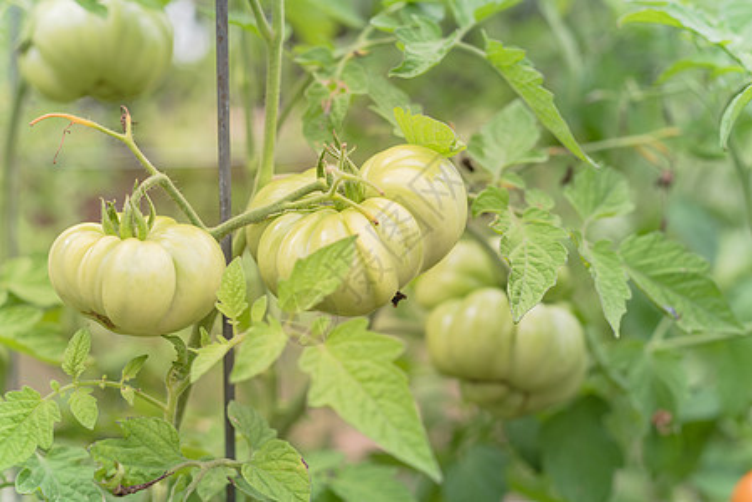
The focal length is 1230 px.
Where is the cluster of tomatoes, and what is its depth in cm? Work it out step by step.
Position in the image: (496, 338)
Opposite edges: (426, 273), (566, 399)
Apparent size = √((566 − 426)² + (399 − 273)²) = 188 px
Actual size ≈ 12.9 cm
Distance from the camera = focal length × actual size ÷ apparent size = 1230 × 12.9 ÷ 188 = 84.4 cm
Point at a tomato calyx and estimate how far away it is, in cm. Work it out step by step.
Position in the image: (126, 220)
Opposite edges: (103, 216), (153, 223)
Apparent size = √((153 − 103)² + (223 − 216)²) = 50 px
Actual size ≈ 2.3 cm
Distance from the camera = focal length × actual size ÷ apparent size = 1230 × 2.3 ÷ 50 = 56.6 cm
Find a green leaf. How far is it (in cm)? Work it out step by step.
Position in the image: (369, 390)
Opposite edges: (327, 338), (439, 479)
Apparent size = √((439 − 327)² + (479 − 338)²) = 180 px
Actual size ≈ 7.1 cm
Distance from the camera = focal length × actual size ÷ apparent size = 1230 × 7.1 ÷ 180 = 48.5 cm
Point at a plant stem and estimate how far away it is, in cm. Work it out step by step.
Position in the image: (272, 210)
Opposite edges: (210, 233), (325, 188)
Apparent size = √((325 − 210)² + (233 − 188)²) = 123 px
Actual size ≈ 5.7 cm
Distance from the camera = focal length × actual size ÷ apparent size = 1230 × 5.7 ÷ 123 = 57.0 cm
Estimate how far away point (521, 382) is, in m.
0.831
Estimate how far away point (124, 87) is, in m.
0.857
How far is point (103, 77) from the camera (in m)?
0.844
